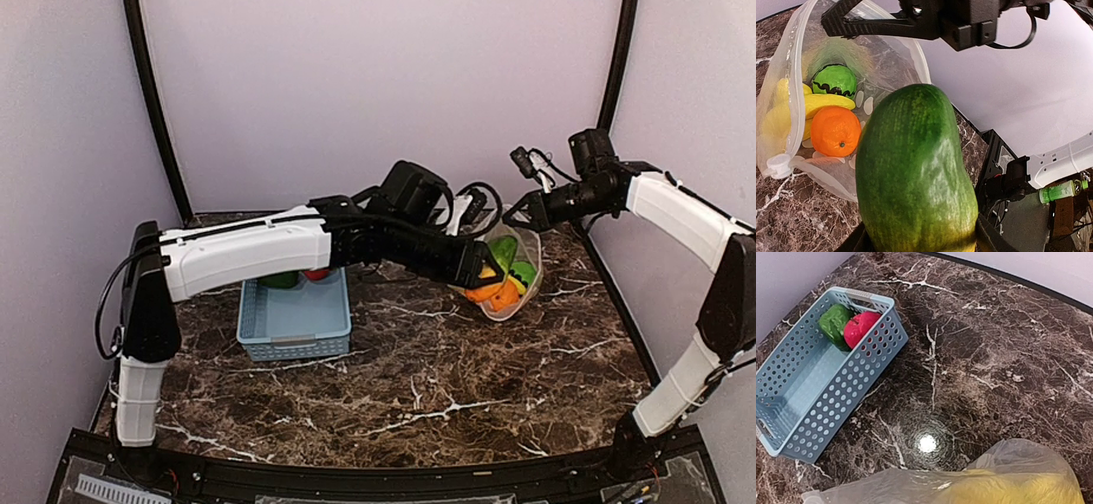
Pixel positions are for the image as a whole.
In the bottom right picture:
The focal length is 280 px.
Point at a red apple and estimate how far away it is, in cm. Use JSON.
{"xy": [863, 328], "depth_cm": 41.9}
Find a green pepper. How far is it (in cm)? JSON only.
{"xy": [832, 323], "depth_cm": 47.3}
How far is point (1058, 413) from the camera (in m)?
0.331
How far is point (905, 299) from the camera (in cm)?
52.7
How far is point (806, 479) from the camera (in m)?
0.415
